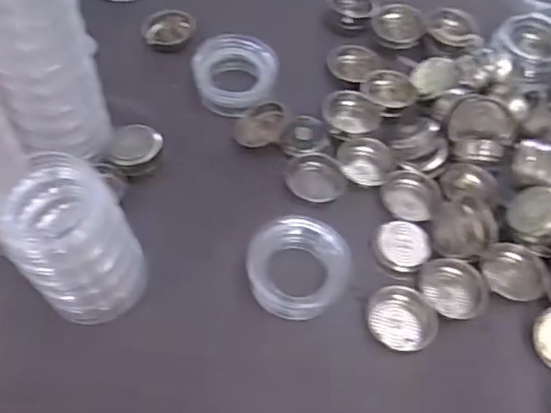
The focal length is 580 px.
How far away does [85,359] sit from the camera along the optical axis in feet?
1.289

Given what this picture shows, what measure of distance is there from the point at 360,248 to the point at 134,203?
17.3cm

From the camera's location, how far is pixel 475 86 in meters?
0.499

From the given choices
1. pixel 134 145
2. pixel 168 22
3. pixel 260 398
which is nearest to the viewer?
pixel 260 398

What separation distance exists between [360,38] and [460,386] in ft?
1.057

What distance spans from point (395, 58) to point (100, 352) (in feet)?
1.200

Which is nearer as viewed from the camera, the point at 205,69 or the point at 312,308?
the point at 312,308

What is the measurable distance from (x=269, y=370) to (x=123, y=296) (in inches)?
4.39

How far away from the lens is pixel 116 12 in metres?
0.572

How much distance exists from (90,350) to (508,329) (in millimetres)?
288

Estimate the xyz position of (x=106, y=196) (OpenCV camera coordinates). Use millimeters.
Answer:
(-100, -6, 342)

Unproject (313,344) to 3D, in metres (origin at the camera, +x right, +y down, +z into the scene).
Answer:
(0.026, 0.094, 0.398)

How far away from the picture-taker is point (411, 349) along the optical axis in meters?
0.403

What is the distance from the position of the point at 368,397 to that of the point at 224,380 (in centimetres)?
9.7

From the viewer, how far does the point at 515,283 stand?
0.435 metres

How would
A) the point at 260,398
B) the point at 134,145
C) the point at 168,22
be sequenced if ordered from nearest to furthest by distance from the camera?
the point at 260,398
the point at 134,145
the point at 168,22

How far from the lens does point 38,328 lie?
39.7 cm

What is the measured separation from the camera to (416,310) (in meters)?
0.409

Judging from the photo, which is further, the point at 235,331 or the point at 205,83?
the point at 205,83

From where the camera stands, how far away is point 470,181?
0.470 m

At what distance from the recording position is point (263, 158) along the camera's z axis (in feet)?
1.535

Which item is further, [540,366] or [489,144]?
[489,144]

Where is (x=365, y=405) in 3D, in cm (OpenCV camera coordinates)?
(5.9, 13.2, 38.9)
